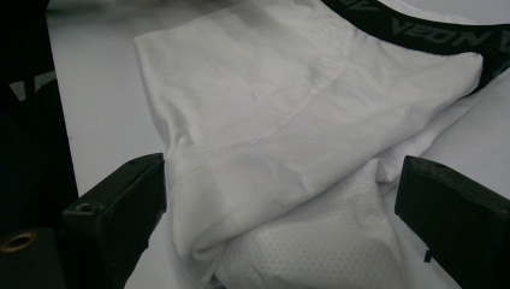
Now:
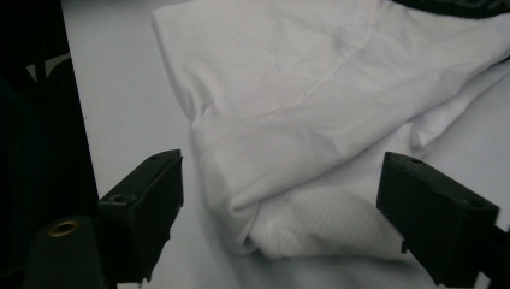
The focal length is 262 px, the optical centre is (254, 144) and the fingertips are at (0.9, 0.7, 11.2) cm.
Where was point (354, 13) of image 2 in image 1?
[330, 44]
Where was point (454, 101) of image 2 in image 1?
[421, 135]
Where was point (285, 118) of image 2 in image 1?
[256, 150]
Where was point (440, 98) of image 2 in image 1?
[406, 134]
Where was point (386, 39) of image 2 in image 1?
[359, 70]
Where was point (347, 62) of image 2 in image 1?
[320, 92]
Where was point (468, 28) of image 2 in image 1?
[435, 63]
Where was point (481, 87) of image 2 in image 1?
[447, 121]
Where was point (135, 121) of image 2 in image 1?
[116, 144]
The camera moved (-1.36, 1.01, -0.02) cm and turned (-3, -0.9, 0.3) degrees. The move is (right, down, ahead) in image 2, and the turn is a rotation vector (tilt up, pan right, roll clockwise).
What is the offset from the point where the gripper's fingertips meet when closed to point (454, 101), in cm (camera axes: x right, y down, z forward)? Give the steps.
Match in image 1: (421, 135)
Lens distortion: small
With the camera's turn undone = (421, 135) rotated by (3, 0.9, -0.3) degrees = (427, 120)
Shift in x = 427 - 454 = -27 px
Pixels from centre = 427 - 254 = 173 px
Depth = (focal length × move right - pixels from centre × move ahead) / shift = (262 × (-1.36) - 173 × (-0.02)) / (-27) = (-356.32 - (-3.46)) / (-27) = -352.86 / (-27) = 13.1 cm
Right of the camera = (x - centre x) × depth / focal length = (454 - 254) × 13.1 / 262 = 10.0 cm
Down from the camera = (y - centre y) × depth / focal length = (101 - 144) × 13.1 / 262 = -2.1 cm
From the fingertips = (right, down, depth) - fingertips = (10.0, -2.1, 13.1) - (0.9, 0.7, 11.2) = (9.1, -2.8, 1.9) cm
Would the fingertips close on that exact spot? no
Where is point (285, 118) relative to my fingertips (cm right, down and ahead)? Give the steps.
Match in image 1: (256, 150)
Lens distortion: small
With the camera's turn undone = (256, 150) rotated by (3, 0.9, -0.3) degrees = (260, 136)
Shift in x = 260 - 285 = -25 px
Pixels from centre = 260 - 254 = 6 px
Depth = (focal length × move right - pixels from centre × move ahead) / shift = (262 × (-1.36) - 6 × (-0.02)) / (-25) = (-356.32 - (-0.12)) / (-25) = -356.2 / (-25) = 14.2 cm
Right of the camera = (x - centre x) × depth / focal length = (285 - 254) × 14.2 / 262 = 1.7 cm
Down from the camera = (y - centre y) × depth / focal length = (118 - 144) × 14.2 / 262 = -1.4 cm
From the fingertips = (right, down, depth) - fingertips = (1.7, -1.4, 14.2) - (0.9, 0.7, 11.2) = (0.8, -2.1, 3.0) cm
Would the fingertips close on that exact spot? no
